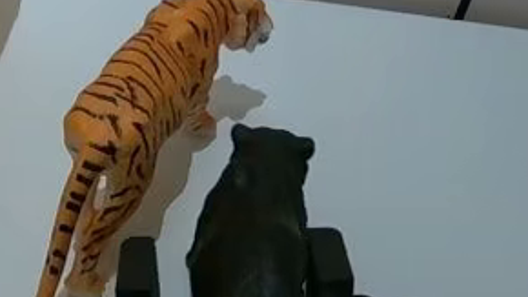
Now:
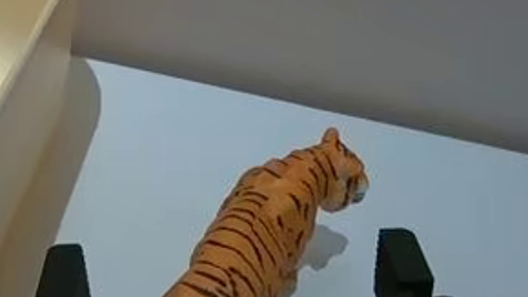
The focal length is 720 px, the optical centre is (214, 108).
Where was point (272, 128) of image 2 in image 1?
hidden
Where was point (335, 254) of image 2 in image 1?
[253, 106]
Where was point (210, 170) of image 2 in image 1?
hidden
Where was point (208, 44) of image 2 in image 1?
out of view
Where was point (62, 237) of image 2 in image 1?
out of view
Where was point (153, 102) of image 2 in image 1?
out of view
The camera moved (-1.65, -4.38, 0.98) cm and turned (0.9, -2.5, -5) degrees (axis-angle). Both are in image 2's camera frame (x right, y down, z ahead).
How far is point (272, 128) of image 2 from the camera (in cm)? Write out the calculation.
Same point in image 1: hidden, so can't triangulate
Depth ≈ 28.5 cm
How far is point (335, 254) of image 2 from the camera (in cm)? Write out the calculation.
Same point in image 1: (253, 106)
Lens distortion: small
With the camera's turn undone = (253, 106) rotated by (-0.9, 2.5, 5) degrees = (284, 122)
Parallax in y = 122 - 254 = -132 px
Pixels from centre = 122 - 108 = 14 px
Depth = (focal length × move down - pixels from centre × move ahead) / parallax = (720 × (-4.38) - 14 × 0.98) / (-132) = (-3153.6 - 13.72) / (-132) = -3167.32 / (-132) = 24.0 cm
